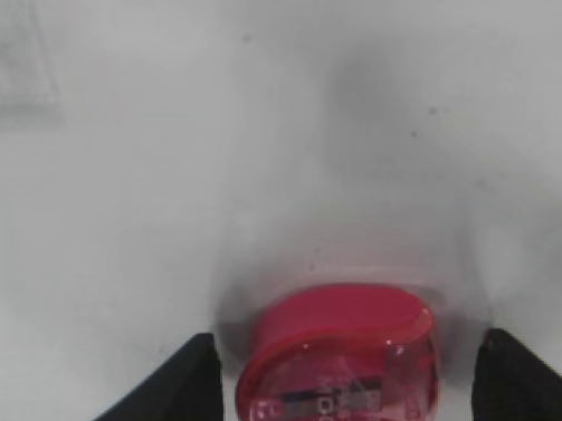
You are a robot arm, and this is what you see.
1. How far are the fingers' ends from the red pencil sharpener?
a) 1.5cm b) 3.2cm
a)
